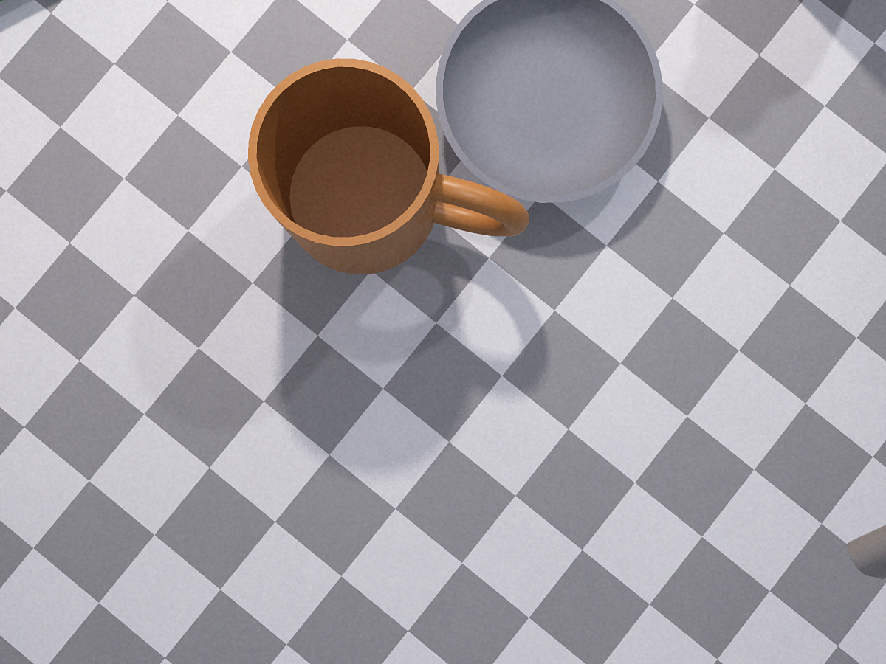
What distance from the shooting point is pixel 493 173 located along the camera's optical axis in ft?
1.252

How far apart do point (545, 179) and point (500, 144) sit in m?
0.025

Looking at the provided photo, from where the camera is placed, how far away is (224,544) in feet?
1.266

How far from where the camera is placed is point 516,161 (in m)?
0.392

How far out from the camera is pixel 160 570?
385 millimetres

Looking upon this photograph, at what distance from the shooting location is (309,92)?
33.9cm

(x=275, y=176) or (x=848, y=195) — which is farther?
(x=848, y=195)

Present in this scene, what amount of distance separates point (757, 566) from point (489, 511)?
11.4 centimetres

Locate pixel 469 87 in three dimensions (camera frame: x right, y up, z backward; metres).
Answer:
(0.011, 0.103, -0.391)

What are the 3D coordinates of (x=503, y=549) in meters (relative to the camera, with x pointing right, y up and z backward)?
(0.025, -0.091, -0.386)

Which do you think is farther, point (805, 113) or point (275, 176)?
point (805, 113)

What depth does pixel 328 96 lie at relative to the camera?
35.0 cm

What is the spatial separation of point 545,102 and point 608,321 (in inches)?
3.81

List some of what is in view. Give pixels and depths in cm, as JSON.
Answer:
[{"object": "bowl", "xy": [548, 96], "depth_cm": 39.5}]

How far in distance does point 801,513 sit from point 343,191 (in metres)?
0.235

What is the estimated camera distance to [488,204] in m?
0.329

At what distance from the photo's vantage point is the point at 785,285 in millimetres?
394
